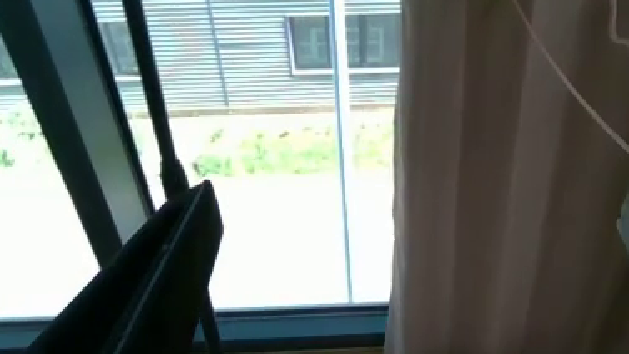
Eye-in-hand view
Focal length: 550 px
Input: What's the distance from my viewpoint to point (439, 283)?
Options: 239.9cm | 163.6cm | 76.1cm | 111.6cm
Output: 111.6cm
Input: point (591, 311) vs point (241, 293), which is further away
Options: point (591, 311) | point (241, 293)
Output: point (241, 293)
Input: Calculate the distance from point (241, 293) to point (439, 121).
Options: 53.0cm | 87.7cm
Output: 87.7cm
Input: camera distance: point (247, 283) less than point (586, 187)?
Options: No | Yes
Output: No
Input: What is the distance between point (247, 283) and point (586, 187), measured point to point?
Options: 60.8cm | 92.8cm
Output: 92.8cm
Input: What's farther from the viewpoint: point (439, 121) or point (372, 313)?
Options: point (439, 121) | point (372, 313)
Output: point (372, 313)
